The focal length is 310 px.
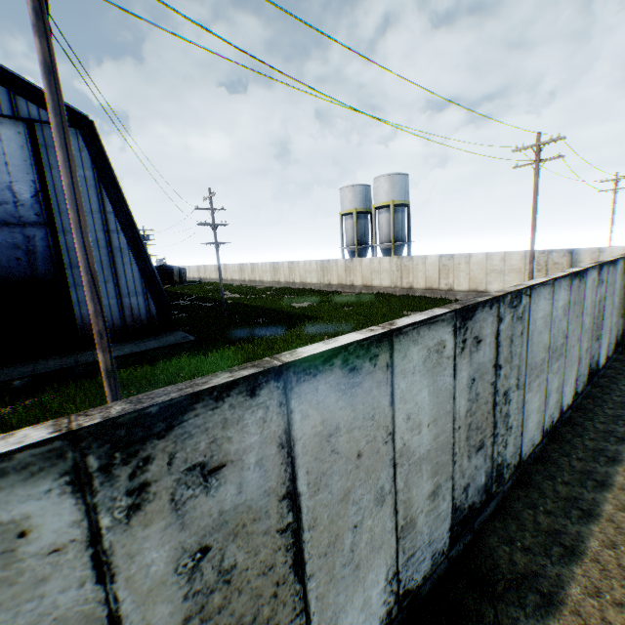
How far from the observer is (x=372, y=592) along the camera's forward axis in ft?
10.7

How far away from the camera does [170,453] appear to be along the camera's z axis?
1823 mm

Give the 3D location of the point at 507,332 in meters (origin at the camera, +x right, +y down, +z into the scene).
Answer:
(2.99, 0.31, 4.80)

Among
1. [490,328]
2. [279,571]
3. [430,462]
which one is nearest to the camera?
[279,571]

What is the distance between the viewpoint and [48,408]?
959 centimetres

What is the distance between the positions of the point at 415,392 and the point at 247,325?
16.9 metres

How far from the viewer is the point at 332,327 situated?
18.3m

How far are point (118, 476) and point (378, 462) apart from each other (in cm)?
229

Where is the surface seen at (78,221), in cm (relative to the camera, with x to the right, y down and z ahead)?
(-367, -143, 490)

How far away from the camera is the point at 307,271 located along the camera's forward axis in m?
39.7

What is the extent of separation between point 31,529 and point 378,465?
8.54ft

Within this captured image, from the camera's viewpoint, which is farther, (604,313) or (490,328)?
(604,313)

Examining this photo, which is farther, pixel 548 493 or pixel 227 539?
pixel 548 493

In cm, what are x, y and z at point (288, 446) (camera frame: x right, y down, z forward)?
(-18, 102, 237)

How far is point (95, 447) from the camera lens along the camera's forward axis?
1.59m

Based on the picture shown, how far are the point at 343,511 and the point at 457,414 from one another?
2.06 metres

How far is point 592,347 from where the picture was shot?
28.7 feet

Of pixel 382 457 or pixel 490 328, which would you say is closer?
pixel 382 457

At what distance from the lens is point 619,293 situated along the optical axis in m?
10.6

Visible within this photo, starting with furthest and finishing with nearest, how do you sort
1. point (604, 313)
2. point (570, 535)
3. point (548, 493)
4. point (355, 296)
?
point (355, 296), point (604, 313), point (548, 493), point (570, 535)

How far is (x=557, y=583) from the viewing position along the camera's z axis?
420 cm

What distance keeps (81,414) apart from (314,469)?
1706 mm

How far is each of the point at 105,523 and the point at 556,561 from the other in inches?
233
